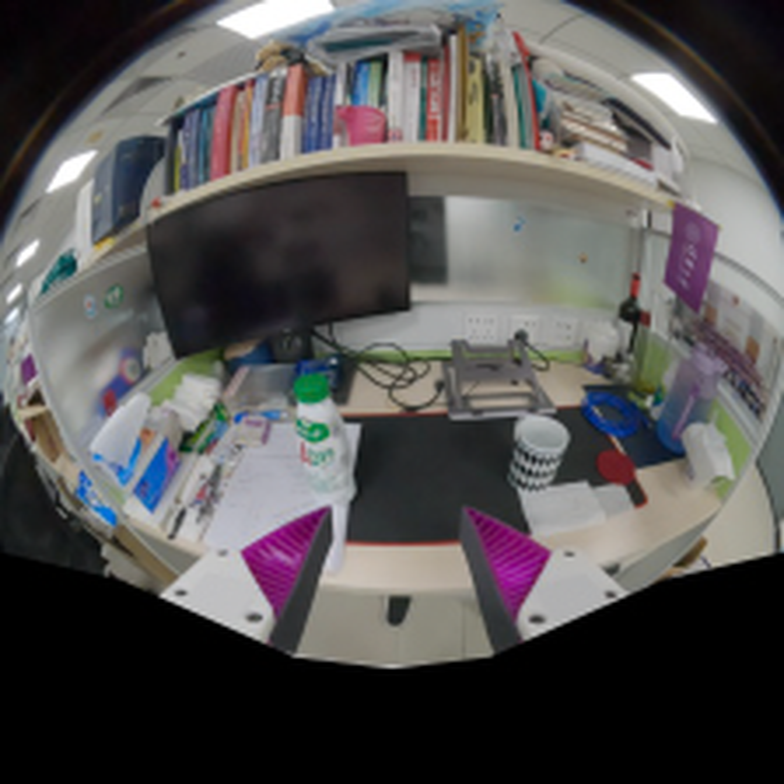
[request] Which way should a virtual pan shift the view, right or left, so that the big dark monitor @ (264, 260) drifts toward the edge?
A. right
B. left
[reply] A
[request] In a camera frame with z pointing forward, is the z-offset from the big dark monitor @ (264, 260) to the small bottle @ (323, 449) positive or negative?
A. negative
B. positive
[reply] A
